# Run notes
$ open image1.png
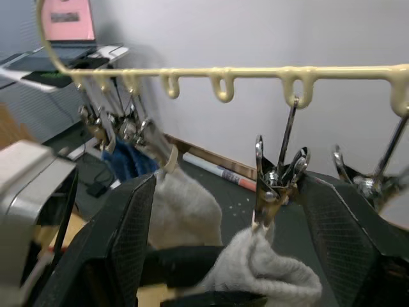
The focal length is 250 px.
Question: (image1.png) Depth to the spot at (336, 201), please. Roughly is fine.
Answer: 8 cm

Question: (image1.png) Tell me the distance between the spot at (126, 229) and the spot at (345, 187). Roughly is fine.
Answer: 7 cm

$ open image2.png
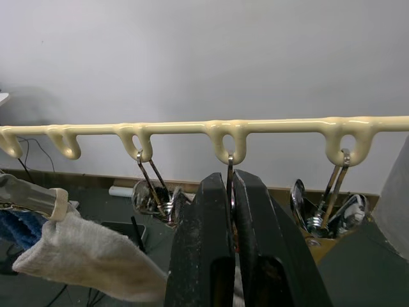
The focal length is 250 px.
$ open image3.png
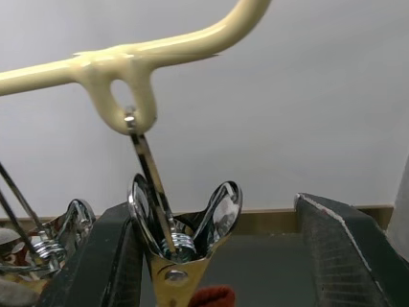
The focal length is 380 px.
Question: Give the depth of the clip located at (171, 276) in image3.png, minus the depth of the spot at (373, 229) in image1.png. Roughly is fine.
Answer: 4 cm

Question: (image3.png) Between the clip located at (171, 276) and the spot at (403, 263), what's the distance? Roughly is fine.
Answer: 6 cm

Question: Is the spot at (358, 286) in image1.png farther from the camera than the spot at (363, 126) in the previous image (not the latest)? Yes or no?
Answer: No

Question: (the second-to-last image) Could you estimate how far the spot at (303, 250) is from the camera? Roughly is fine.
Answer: 6 cm

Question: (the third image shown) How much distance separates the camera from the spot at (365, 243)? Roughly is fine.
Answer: 7 cm

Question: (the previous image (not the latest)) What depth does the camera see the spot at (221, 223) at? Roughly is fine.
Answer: 7 cm

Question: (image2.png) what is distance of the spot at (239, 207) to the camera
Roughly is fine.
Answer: 8 cm

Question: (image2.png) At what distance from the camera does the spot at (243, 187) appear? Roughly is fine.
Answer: 8 cm

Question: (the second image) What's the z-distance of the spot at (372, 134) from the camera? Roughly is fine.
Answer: 11 cm

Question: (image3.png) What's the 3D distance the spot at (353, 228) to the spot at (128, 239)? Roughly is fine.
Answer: 5 cm

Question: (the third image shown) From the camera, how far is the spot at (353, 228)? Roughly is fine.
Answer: 8 cm

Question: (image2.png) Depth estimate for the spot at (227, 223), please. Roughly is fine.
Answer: 7 cm

